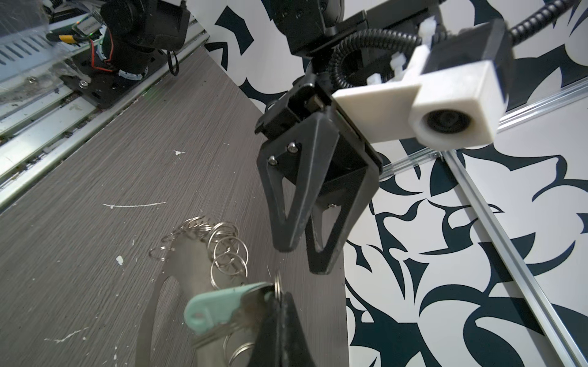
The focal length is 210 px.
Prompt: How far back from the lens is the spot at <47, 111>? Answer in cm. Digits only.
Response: 26.9

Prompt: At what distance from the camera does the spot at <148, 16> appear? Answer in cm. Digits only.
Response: 27.5

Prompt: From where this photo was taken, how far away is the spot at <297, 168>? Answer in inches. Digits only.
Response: 6.0

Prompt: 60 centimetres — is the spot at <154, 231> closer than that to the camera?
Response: yes

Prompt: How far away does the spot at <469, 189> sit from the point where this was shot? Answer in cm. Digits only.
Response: 58.0

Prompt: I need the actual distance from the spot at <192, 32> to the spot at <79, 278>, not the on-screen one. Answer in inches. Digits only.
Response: 22.4

